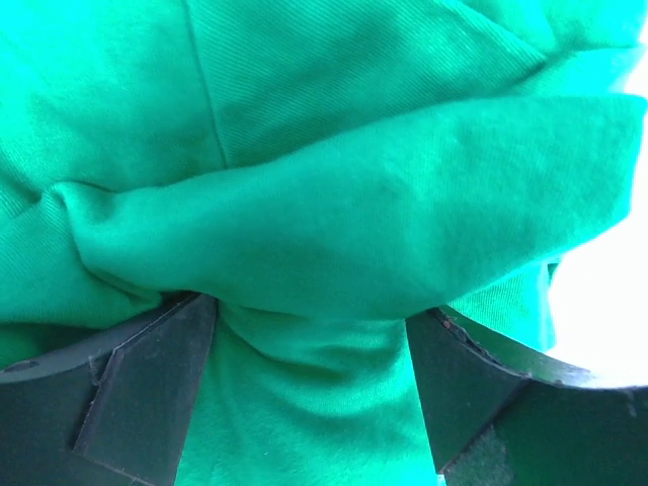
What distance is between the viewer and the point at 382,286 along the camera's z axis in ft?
0.365

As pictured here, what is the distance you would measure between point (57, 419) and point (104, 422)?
0.049ft

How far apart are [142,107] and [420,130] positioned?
74mm

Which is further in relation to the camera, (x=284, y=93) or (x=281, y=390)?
(x=281, y=390)

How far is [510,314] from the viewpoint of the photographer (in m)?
0.141

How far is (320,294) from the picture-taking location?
0.371ft

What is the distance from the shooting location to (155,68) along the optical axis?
0.335 feet

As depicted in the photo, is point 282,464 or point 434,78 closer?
point 434,78

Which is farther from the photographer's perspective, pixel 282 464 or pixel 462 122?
pixel 282 464

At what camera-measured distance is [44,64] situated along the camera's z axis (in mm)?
97

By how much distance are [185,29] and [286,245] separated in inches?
2.37

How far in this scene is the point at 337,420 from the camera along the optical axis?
0.141m

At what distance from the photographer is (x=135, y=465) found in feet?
0.290

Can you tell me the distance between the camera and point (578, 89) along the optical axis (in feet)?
0.373

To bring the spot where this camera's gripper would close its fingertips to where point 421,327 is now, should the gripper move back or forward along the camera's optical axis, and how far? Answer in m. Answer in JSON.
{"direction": "back", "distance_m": 0.027}

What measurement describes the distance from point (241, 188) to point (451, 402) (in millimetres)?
75

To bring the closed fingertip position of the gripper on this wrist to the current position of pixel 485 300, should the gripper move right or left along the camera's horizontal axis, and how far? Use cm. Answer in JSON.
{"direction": "right", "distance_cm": 6.1}

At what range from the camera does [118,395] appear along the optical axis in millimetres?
81

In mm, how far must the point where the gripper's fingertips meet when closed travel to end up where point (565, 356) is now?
202

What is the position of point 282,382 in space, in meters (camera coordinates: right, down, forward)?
(-0.013, 0.046, 0.137)

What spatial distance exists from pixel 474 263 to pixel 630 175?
47mm

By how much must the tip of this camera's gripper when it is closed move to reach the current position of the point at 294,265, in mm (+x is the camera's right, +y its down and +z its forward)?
(-3, -12, -41)

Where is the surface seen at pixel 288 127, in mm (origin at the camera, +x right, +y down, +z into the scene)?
(-9, -34, 112)

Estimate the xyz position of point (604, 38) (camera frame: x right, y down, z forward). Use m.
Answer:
(0.082, -0.060, 0.114)
